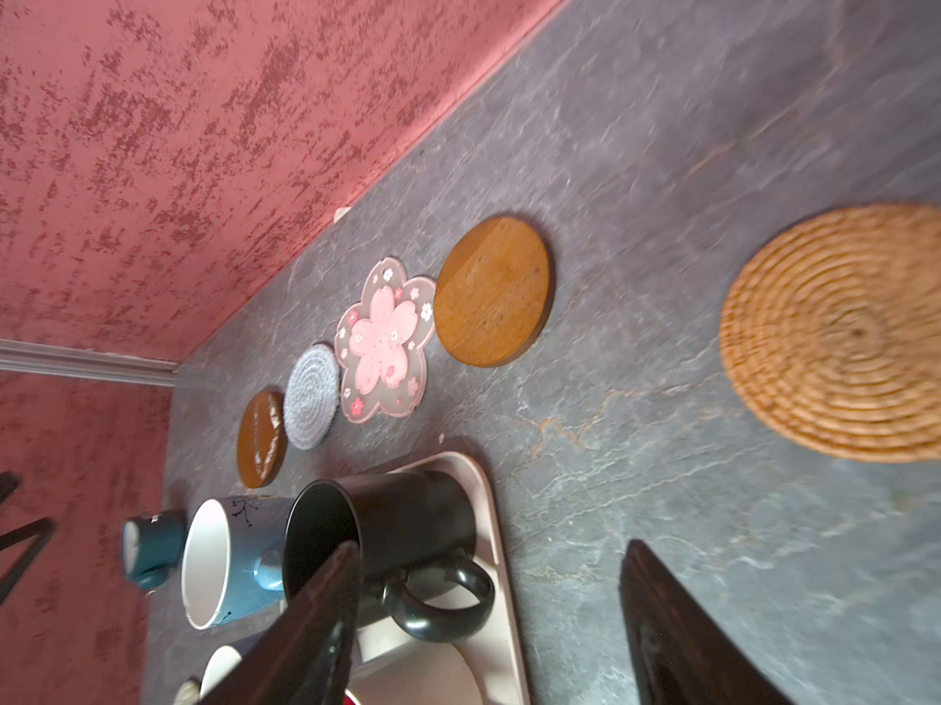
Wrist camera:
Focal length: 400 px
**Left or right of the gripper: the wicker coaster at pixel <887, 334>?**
That's right.

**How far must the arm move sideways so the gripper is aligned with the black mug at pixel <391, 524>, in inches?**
Looks like 2 inches left.

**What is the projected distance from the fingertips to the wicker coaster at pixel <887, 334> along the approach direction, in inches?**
4 inches along the approach axis.

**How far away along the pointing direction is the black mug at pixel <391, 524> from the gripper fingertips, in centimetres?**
10 centimetres more.

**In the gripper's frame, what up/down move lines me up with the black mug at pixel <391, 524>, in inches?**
It's 4 inches down in the gripper's frame.

